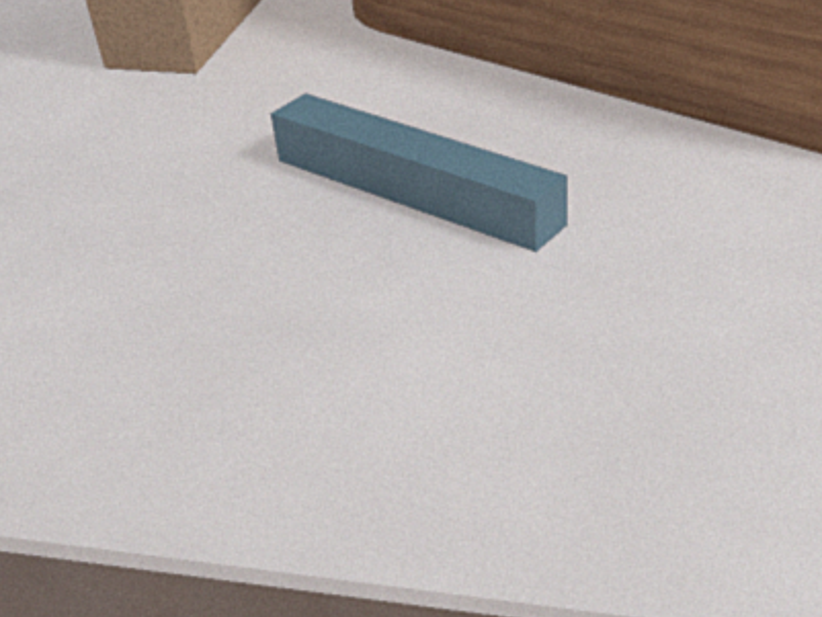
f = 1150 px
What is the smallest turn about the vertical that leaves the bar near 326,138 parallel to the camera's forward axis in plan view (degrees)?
48 deg.
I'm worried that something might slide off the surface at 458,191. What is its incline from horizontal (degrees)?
90 deg.
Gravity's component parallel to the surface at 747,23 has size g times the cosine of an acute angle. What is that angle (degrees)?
0 deg.
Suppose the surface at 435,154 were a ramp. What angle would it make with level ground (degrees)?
1 deg.
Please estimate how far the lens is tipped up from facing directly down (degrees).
54 deg.
